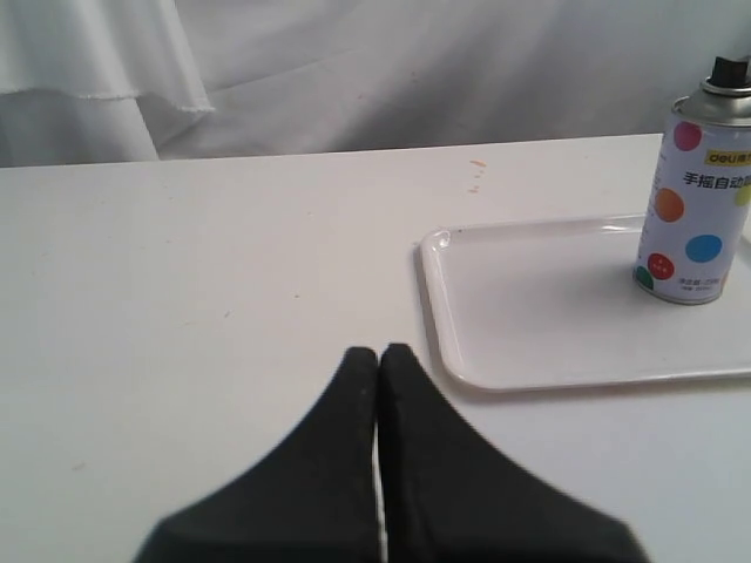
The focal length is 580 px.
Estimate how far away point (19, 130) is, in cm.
78.3
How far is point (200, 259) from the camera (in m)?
0.512
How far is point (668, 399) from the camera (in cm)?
34.7
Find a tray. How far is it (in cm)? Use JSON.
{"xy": [528, 305], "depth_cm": 42.9}
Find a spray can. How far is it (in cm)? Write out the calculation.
Position in the image: (695, 199)
Opposite edges: (677, 303), (731, 60)
Size in the image = √((731 − 677)² + (303 − 60)²) = 249 px
Physical size ≈ 16.6 cm
Depth = focal length × physical size / size in the image = 580 × 16.6 / 249 = 38.7 cm
